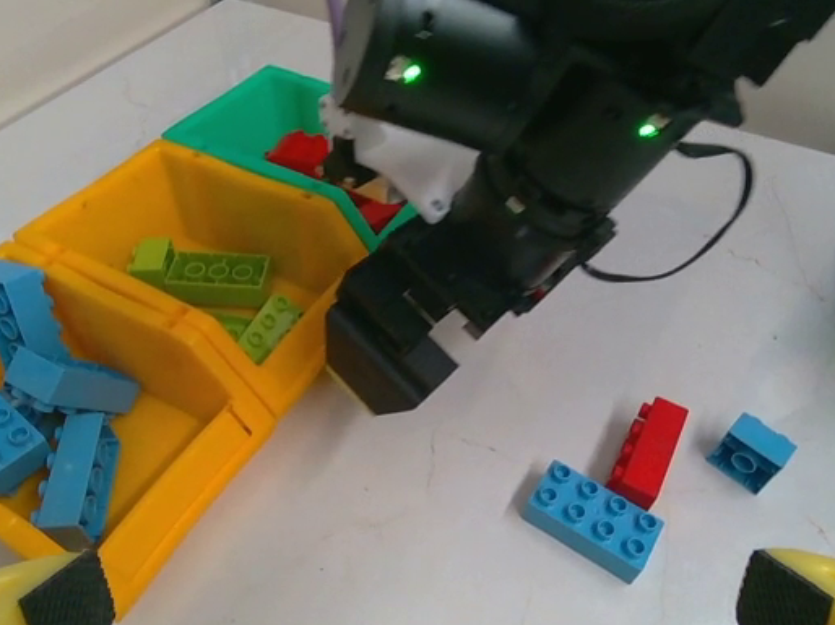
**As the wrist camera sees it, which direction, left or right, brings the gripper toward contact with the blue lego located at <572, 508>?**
right

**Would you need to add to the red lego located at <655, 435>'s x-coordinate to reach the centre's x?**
no

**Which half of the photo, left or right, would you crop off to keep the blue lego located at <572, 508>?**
left

